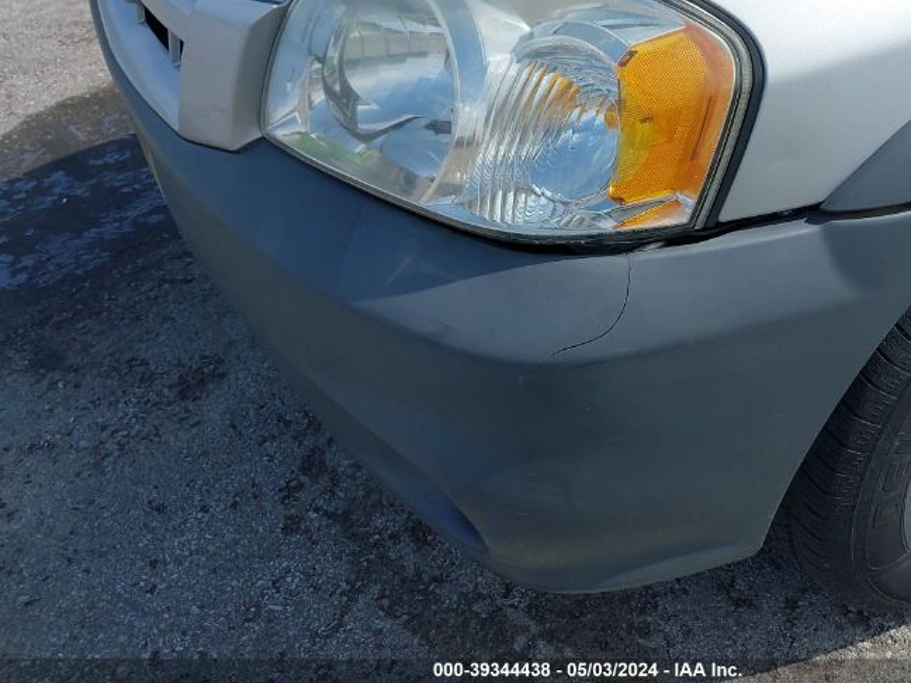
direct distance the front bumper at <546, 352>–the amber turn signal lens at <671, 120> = 0.25 m
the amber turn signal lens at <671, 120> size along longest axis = 0.20 m
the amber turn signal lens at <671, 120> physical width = 0.10 m
